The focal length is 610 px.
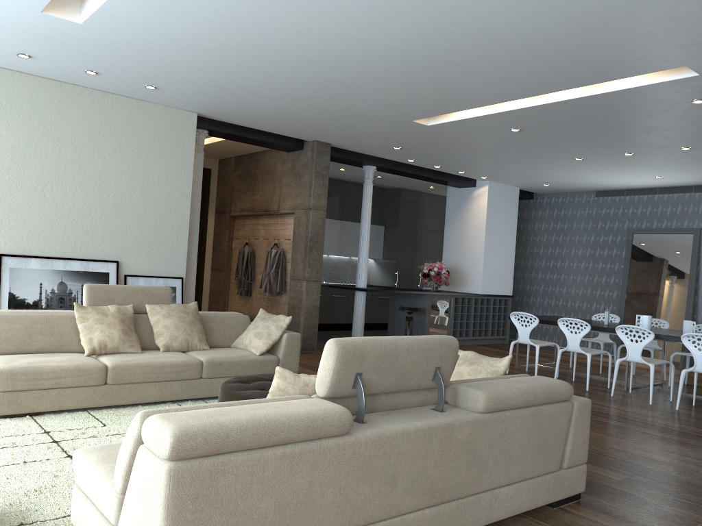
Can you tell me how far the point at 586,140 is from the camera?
7381 millimetres

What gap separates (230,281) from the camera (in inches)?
410

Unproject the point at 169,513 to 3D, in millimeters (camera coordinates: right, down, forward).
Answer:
(-572, 790, 1916)

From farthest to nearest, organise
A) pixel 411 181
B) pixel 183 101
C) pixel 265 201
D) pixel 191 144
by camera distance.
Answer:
1. pixel 411 181
2. pixel 265 201
3. pixel 191 144
4. pixel 183 101

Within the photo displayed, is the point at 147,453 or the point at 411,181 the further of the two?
the point at 411,181

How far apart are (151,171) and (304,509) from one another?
18.5 feet

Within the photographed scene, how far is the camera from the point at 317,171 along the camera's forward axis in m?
8.55

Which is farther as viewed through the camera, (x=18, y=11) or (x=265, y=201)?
(x=265, y=201)

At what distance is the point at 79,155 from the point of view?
258 inches

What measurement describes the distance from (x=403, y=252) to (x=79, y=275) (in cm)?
747

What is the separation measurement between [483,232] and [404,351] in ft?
28.1

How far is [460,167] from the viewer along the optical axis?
32.4 feet

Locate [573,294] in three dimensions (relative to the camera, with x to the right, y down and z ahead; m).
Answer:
(4.22, 0.61, 11.54)

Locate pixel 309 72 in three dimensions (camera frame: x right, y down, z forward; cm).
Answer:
(-38, -174, 553)

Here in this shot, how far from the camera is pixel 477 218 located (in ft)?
36.5

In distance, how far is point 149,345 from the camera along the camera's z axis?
5397 mm

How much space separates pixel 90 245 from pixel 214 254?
4070mm

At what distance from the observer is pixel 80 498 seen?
8.40ft

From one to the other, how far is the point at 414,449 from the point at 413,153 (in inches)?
269

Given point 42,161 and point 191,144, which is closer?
point 42,161

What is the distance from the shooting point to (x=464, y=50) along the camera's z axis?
473 cm

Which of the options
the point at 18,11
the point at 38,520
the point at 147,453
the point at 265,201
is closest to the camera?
the point at 147,453

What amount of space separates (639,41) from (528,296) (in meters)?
8.45
